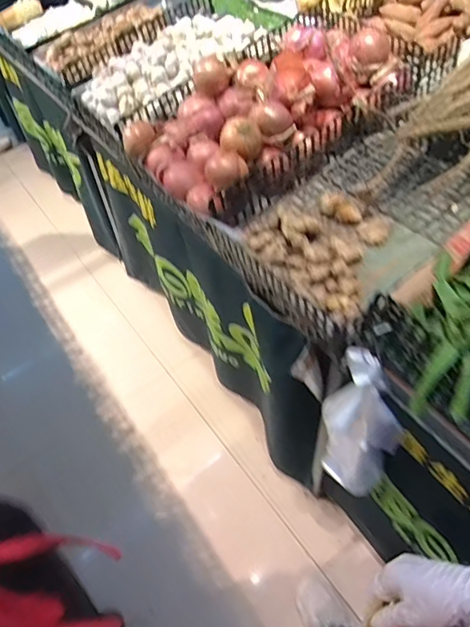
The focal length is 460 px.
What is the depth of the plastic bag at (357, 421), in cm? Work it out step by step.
Opposite edges: (379, 361), (328, 474)
True size: about 22.5 cm
Apparent size = sqrt((379 - 328)^2 + (474 - 361)^2) = 124 px
Depth = focal length * true size / apparent size = 460 * 22.5 / 124 = 83.5 cm
